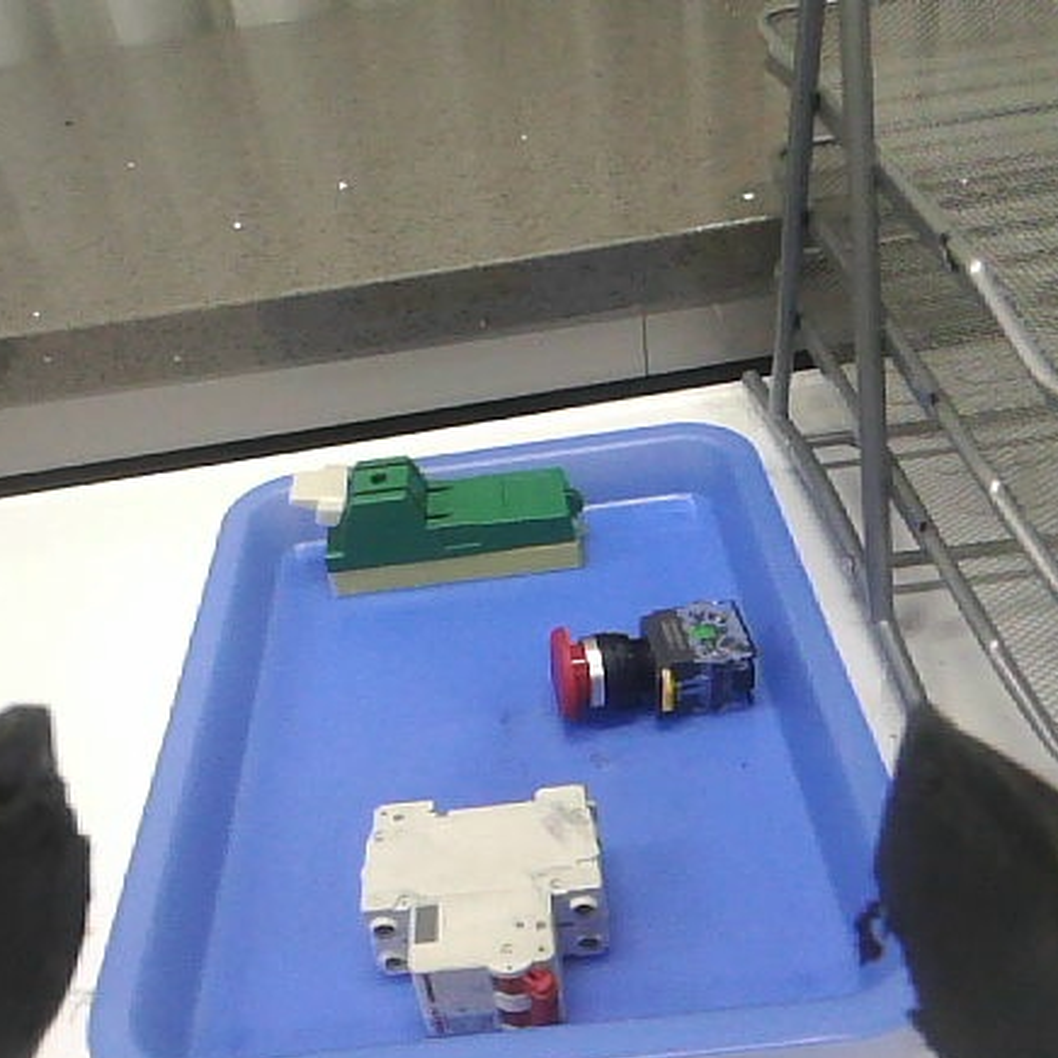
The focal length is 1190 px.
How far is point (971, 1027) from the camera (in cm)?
8.9
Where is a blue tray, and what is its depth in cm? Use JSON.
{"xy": [323, 704], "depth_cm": 49.9}
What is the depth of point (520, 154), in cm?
74.1
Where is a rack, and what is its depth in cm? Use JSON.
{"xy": [1030, 205], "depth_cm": 44.0}
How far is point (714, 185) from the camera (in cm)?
65.7
